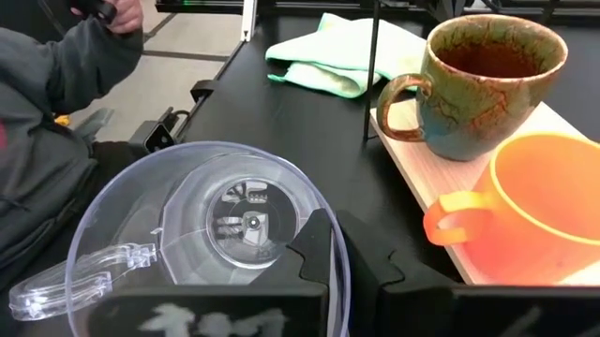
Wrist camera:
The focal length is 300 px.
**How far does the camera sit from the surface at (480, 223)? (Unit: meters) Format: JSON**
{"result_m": 0.212}

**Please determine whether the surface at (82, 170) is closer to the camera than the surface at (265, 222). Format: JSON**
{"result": false}

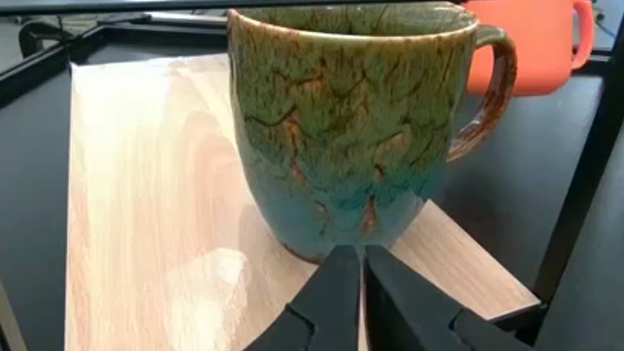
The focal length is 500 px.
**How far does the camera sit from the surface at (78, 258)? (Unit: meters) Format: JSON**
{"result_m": 0.241}

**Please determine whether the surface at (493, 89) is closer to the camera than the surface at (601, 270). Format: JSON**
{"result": true}

